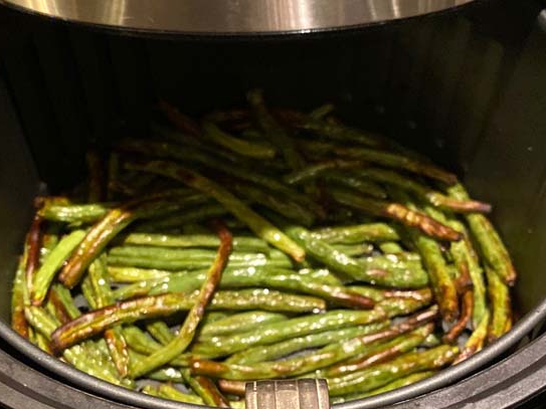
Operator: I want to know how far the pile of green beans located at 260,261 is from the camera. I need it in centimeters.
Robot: 38.4 centimetres
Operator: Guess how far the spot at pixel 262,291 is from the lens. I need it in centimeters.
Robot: 38.1 centimetres
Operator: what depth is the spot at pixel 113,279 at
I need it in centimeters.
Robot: 38.3 centimetres
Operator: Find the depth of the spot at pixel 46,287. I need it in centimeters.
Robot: 36.9 centimetres
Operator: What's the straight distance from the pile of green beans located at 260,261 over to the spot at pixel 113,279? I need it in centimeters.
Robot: 5.3 centimetres
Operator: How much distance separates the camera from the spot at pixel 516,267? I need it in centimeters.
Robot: 36.8 centimetres
